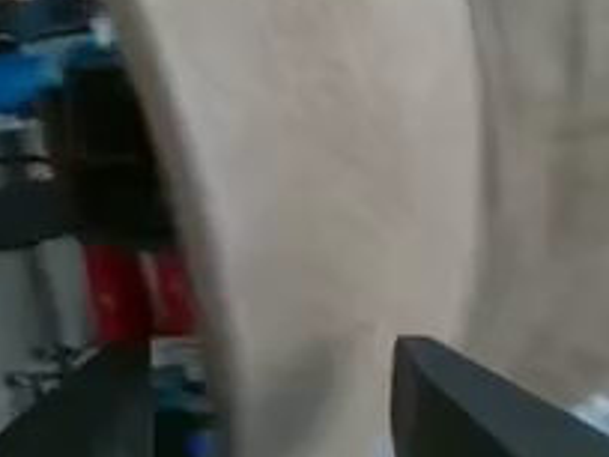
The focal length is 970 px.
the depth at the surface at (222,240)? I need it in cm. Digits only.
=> 11.9
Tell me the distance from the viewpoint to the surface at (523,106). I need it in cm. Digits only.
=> 16.1
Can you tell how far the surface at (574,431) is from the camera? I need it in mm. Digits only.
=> 83
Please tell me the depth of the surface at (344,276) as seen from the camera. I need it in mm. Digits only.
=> 132
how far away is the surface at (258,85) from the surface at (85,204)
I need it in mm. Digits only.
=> 252
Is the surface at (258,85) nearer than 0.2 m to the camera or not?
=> yes
